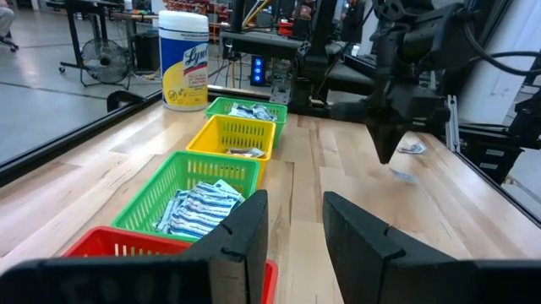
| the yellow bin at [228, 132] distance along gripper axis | 399 millimeters |
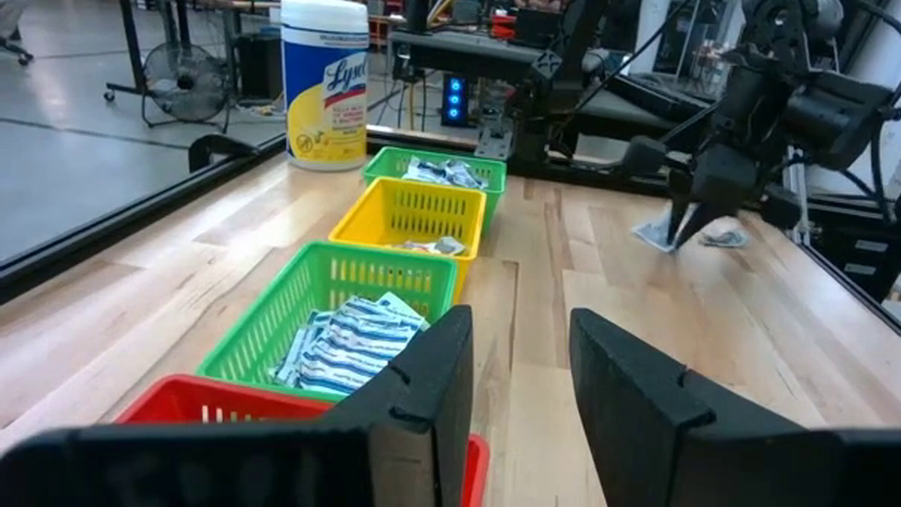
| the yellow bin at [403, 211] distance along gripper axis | 400 millimeters |
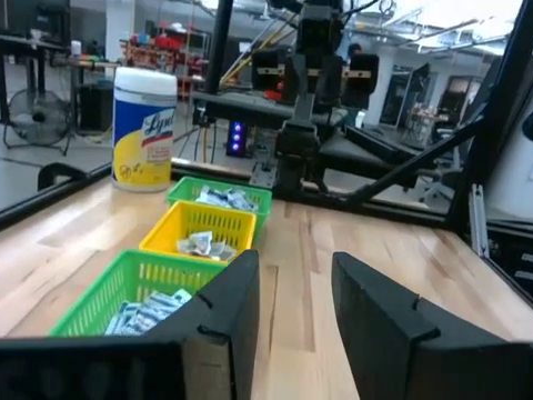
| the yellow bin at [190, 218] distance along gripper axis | 385 millimeters |
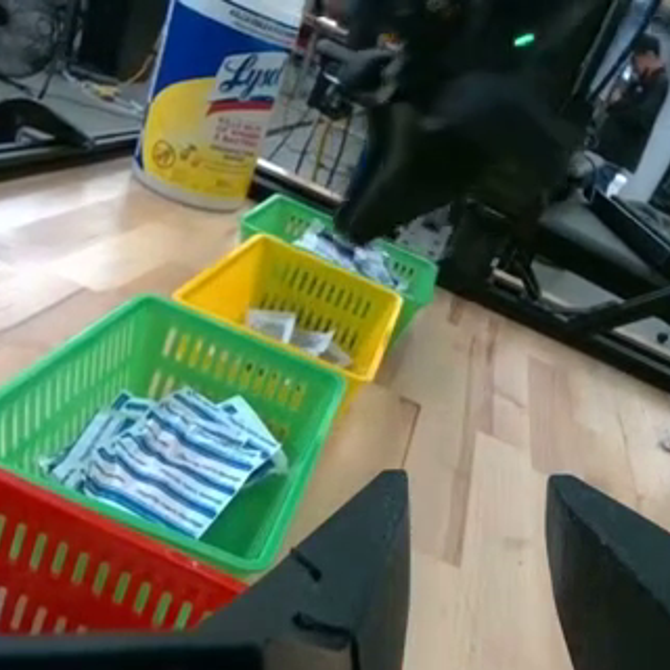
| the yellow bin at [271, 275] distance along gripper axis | 399 millimeters |
